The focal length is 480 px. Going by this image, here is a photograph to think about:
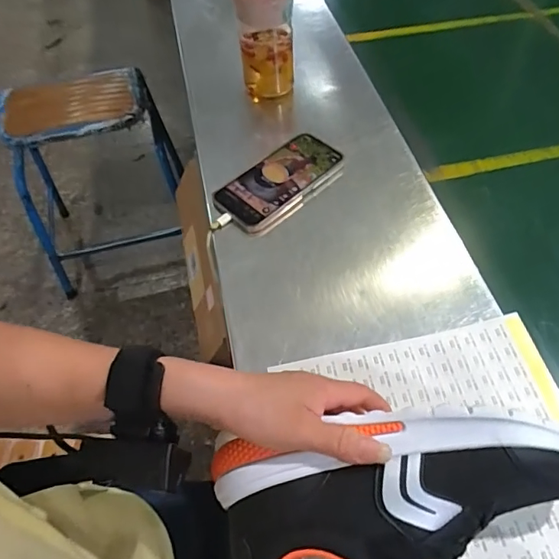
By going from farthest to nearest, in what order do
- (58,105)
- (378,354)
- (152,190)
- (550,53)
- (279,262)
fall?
(152,190), (550,53), (58,105), (279,262), (378,354)

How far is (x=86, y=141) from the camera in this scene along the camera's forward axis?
5.245 ft

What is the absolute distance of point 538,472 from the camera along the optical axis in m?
0.31

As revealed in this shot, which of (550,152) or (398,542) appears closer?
(398,542)

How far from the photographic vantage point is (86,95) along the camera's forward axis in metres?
1.07

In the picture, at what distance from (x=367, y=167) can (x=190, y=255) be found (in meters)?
0.30

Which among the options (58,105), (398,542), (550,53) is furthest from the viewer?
(550,53)

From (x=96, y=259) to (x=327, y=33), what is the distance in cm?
93.9

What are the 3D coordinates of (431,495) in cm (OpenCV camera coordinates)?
(9.7, 13.7, 30.5)

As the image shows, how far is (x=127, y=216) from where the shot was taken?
1449mm

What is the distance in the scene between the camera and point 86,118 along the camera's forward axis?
105.2 cm

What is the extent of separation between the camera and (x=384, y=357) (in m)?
0.45

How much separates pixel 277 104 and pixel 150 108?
0.52m

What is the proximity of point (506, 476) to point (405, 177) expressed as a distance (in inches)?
14.51

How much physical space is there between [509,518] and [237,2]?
0.61m

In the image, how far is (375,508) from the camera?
304 millimetres

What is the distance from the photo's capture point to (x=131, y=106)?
1022mm

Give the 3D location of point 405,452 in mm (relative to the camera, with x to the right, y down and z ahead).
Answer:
(83, 113, 315)

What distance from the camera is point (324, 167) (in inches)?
23.22

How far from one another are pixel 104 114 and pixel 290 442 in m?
0.93

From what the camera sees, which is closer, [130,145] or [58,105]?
[58,105]

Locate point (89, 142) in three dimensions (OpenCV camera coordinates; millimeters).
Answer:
(-618, -450, 1603)

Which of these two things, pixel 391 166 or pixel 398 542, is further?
pixel 391 166
